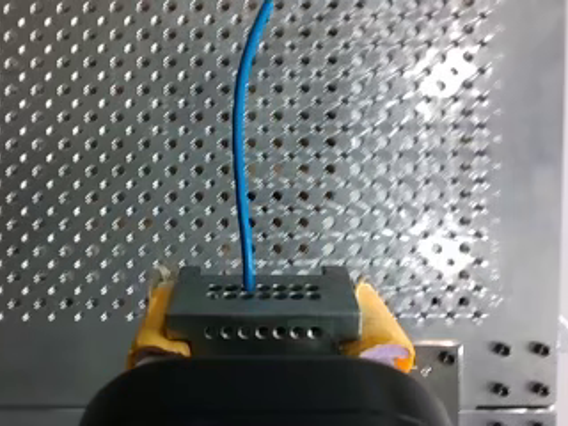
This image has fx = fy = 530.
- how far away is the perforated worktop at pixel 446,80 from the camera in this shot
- 40.7 cm
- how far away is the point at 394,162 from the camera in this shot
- 40.7 cm
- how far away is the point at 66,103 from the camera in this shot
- 39.8 cm
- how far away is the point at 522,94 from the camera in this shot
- 40.9 cm
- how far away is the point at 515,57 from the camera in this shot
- 40.9 cm
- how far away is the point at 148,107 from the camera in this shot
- 40.0 cm
